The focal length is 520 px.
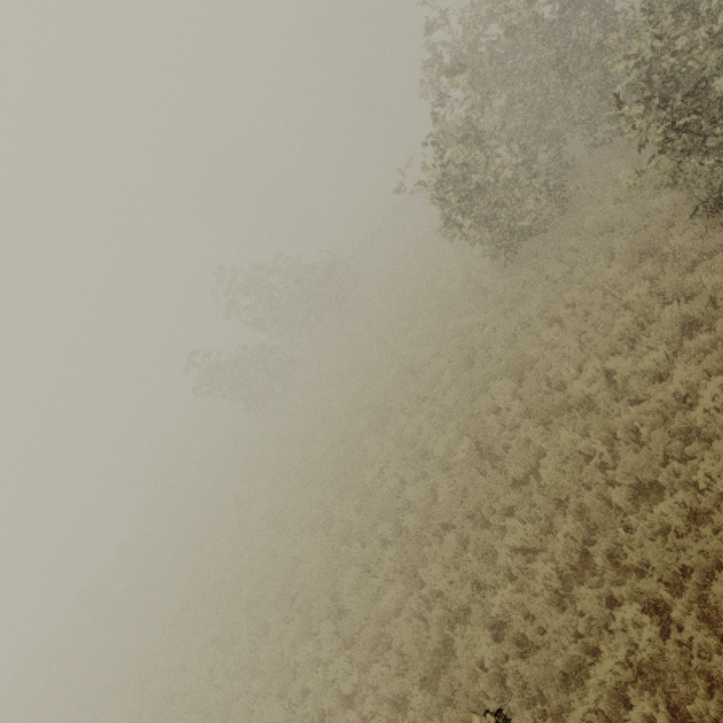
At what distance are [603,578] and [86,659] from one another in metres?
30.5

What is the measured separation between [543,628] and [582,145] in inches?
682

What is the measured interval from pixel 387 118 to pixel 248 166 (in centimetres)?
1925

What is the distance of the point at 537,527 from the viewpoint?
9.38 m

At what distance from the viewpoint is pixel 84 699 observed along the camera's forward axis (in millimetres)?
24304

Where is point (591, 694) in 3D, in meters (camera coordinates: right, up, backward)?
(2.98, -4.27, -6.49)

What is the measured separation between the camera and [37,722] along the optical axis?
28514 mm

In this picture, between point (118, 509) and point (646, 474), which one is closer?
point (646, 474)

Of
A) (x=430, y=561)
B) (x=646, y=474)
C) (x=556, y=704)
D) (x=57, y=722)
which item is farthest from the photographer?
(x=57, y=722)

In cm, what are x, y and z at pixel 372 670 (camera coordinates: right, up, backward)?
(28, -599, -1025)

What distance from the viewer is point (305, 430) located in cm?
2365

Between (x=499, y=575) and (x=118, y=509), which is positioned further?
(x=118, y=509)

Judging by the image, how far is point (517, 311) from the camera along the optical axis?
48.4ft

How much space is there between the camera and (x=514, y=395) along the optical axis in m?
12.6

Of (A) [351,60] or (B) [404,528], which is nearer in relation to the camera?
(B) [404,528]

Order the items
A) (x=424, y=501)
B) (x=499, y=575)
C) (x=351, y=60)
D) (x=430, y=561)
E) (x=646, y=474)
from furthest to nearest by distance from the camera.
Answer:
(x=351, y=60), (x=424, y=501), (x=430, y=561), (x=499, y=575), (x=646, y=474)

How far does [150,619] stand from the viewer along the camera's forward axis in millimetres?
24429

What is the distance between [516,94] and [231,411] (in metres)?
31.1
